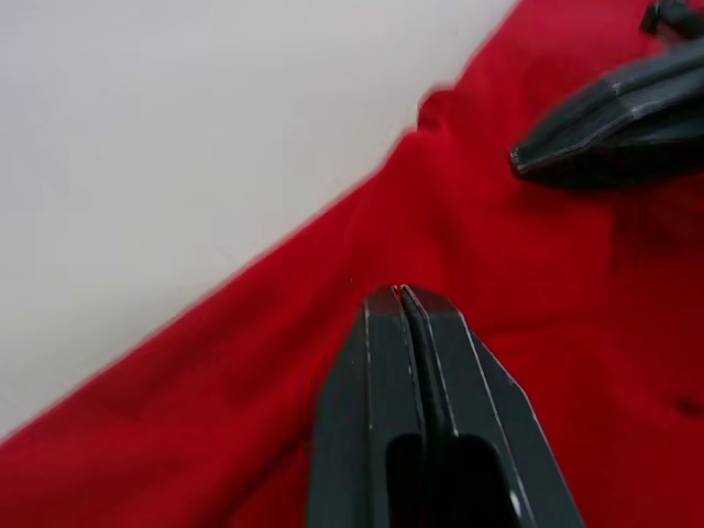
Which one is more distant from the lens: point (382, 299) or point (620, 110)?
Point (620, 110).
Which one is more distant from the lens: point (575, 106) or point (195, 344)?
Point (575, 106).
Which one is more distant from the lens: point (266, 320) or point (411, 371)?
Point (266, 320).
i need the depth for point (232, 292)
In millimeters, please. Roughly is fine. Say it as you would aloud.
One hundred six millimetres.
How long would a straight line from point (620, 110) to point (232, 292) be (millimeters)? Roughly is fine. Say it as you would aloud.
One hundred eleven millimetres.
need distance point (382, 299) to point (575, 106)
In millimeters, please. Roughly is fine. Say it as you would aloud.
Eighty-four millimetres.
